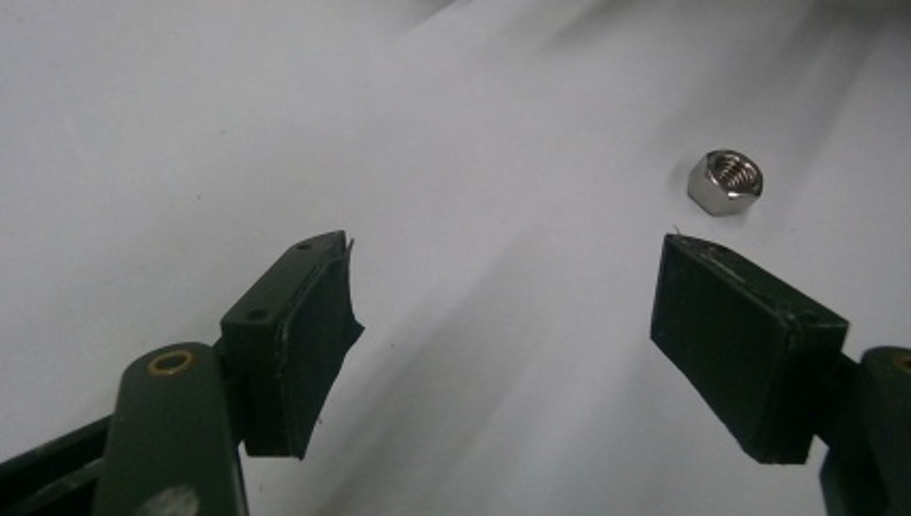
What gripper opening do I need for the nut located at x=725, y=177?
Around 2.2 centimeters across.

Report the depth value at the nut located at x=725, y=177.
Maybe 16.2 centimeters.

